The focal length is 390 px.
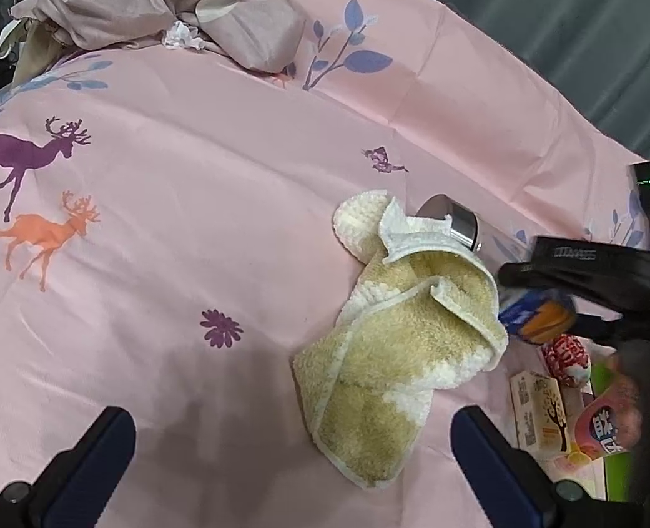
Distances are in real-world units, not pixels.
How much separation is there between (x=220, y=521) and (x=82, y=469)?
0.354 feet

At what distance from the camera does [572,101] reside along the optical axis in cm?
88.2

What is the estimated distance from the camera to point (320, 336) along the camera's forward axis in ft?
0.787

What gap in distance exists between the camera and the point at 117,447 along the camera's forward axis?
3.29 inches

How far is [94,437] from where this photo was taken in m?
0.077

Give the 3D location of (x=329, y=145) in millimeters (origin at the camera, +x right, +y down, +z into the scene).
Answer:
(6, -125, 390)

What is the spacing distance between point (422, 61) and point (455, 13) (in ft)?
0.439

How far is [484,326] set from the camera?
204mm

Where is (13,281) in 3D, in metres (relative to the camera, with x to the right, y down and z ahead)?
(-0.171, 0.005, 0.160)

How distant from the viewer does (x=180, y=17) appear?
0.389 metres

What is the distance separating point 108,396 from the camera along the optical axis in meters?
0.156

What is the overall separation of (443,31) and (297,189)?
0.388m

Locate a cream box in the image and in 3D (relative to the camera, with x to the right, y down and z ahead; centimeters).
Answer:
(539, 411), at (17.7, 11.4, 25.9)

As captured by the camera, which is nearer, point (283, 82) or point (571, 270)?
point (571, 270)

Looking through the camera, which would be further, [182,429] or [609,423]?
[609,423]

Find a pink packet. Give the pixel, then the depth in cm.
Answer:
[605,424], 23.2 cm

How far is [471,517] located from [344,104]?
1.730 ft

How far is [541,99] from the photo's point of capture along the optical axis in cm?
52.2
